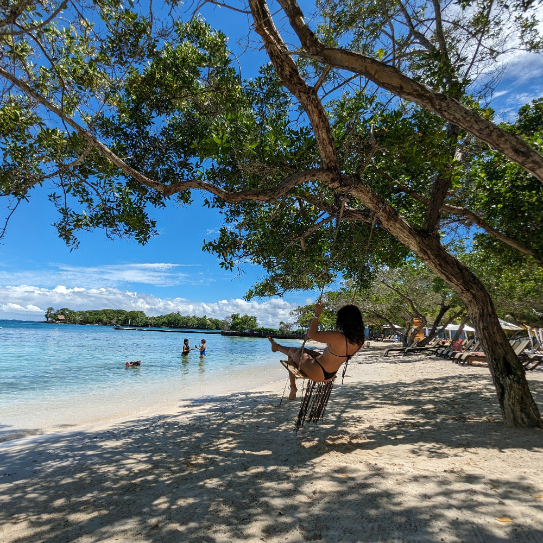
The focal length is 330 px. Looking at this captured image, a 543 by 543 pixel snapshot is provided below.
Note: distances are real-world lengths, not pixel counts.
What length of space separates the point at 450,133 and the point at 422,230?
1.95m

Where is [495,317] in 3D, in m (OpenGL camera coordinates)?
(3.10, -0.64, -4.55)

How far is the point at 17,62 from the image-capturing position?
4637 millimetres

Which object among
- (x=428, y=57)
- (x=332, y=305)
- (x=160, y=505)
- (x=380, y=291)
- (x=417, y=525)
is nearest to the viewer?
(x=417, y=525)

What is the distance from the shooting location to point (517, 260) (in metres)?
6.39

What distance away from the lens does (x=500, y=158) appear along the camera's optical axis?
5.59m

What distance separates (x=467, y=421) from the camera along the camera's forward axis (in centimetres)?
488

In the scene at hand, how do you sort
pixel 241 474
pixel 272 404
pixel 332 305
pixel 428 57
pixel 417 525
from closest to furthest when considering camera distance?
pixel 417 525
pixel 241 474
pixel 428 57
pixel 272 404
pixel 332 305

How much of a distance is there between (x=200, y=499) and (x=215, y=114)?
538 cm

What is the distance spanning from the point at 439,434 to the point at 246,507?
9.66ft

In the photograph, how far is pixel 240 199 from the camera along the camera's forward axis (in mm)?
3559

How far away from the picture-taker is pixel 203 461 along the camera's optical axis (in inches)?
144

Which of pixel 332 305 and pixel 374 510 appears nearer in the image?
pixel 374 510

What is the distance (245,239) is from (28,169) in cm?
339

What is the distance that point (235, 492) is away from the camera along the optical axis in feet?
9.13

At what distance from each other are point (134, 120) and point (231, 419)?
17.9 ft

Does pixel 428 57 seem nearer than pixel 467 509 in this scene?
No

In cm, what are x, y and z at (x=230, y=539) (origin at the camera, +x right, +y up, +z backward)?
(-26, -172, -211)

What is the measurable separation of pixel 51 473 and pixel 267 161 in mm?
4256

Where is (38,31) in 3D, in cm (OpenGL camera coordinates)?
(-298, 307, -420)

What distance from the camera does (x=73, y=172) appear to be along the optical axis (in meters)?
4.97

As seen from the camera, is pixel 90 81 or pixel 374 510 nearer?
pixel 374 510

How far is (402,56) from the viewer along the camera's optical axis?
458 centimetres
